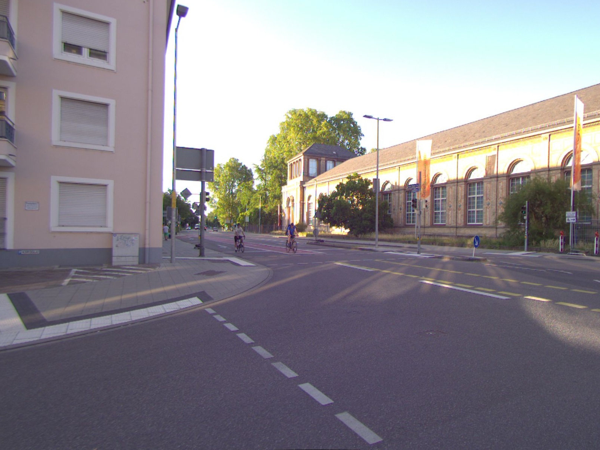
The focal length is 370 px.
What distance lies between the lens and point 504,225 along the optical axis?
33820 mm

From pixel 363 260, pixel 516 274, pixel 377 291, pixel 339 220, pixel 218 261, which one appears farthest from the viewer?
pixel 339 220

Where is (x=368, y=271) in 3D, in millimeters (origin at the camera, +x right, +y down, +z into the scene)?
(2337, 1517, 12337)

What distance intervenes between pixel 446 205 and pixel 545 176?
48.8 feet

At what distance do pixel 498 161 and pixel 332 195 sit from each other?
21792 millimetres

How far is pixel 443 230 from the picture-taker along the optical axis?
1608 inches

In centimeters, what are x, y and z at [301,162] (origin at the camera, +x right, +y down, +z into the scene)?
(44, -1248, 7704)

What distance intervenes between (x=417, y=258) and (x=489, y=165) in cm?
2393

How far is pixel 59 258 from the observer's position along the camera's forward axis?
12.4m

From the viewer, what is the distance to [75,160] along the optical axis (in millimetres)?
12594

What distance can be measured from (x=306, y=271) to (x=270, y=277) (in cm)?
164

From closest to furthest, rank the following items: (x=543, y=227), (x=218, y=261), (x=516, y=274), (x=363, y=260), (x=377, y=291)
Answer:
(x=377, y=291)
(x=516, y=274)
(x=218, y=261)
(x=363, y=260)
(x=543, y=227)

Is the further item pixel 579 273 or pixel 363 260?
pixel 363 260

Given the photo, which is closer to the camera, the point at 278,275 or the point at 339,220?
the point at 278,275

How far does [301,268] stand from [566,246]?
20.3 meters

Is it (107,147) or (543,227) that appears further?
(543,227)

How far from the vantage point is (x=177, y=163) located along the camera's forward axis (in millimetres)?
18128

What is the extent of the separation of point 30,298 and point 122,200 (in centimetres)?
629

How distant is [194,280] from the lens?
32.7 ft

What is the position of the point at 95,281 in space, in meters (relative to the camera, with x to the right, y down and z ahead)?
(-4.94, 1.33, 9.23)

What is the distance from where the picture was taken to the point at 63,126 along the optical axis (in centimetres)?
1250

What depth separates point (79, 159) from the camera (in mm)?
12632

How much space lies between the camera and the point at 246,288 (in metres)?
9.28
